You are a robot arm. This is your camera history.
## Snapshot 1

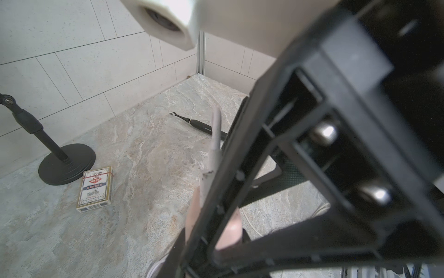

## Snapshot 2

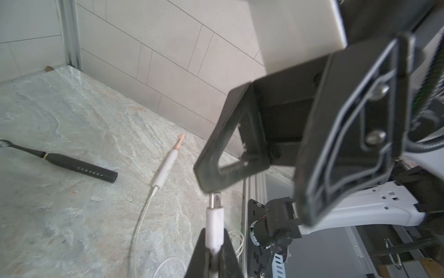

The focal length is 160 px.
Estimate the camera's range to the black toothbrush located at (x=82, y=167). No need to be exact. ~327 mm.
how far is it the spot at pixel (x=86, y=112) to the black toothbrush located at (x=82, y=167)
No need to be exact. ~185 mm.
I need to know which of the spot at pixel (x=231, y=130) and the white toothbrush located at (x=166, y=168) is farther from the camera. The white toothbrush located at (x=166, y=168).
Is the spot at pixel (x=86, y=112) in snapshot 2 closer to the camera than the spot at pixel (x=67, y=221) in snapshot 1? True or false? False.
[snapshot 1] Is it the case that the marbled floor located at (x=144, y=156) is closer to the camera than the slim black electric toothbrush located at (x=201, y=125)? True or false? True.
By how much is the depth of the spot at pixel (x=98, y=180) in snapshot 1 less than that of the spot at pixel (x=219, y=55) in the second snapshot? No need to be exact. 116 mm.
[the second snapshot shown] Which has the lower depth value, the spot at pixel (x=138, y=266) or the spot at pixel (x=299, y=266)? The spot at pixel (x=138, y=266).
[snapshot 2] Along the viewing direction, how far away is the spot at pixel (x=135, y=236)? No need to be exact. ~314 mm.
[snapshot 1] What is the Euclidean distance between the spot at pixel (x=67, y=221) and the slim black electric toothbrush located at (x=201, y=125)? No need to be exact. ~369 mm.
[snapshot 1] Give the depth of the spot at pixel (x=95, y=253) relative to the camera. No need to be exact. ~278 mm.
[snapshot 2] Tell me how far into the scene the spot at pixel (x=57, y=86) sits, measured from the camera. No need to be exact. ~439 mm.
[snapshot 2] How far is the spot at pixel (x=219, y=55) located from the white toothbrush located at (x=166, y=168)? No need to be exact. ~342 mm.
